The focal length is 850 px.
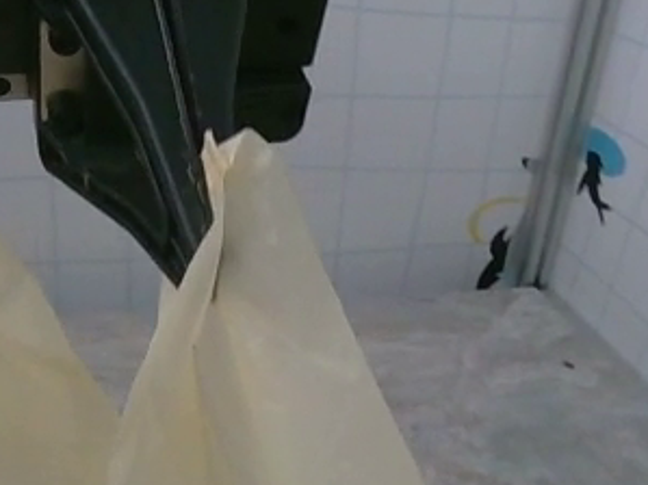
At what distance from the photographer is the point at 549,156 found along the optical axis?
0.928 meters

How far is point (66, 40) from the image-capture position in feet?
0.586

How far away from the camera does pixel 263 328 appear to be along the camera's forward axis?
14.6 centimetres

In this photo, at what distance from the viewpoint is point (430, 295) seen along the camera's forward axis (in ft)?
2.985

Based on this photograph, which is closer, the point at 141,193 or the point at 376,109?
the point at 141,193

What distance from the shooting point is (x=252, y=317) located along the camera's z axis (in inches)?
5.76

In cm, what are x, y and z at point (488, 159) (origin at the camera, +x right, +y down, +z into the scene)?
(17.9, -9.1, 92.8)

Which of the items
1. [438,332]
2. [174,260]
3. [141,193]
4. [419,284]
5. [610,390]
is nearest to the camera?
[174,260]

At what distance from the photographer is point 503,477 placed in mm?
658

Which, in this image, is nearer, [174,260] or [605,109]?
[174,260]

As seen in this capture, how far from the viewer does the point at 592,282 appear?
91.0cm

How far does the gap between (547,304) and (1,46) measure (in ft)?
2.628

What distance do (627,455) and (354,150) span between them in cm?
39.4

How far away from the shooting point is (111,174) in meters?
0.191

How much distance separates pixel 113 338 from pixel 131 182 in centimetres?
61.8

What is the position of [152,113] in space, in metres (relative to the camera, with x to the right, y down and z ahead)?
(-0.032, -0.024, 0.160)

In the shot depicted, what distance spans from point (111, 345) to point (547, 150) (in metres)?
0.504

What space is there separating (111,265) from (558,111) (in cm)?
49.3

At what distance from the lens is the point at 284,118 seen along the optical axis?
0.768ft

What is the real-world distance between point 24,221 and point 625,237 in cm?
59.0

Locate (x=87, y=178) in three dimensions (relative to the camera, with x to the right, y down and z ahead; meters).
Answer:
(-0.053, -0.014, 0.190)

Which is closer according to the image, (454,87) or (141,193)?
(141,193)

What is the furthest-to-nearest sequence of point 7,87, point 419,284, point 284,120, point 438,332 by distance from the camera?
1. point 419,284
2. point 438,332
3. point 284,120
4. point 7,87
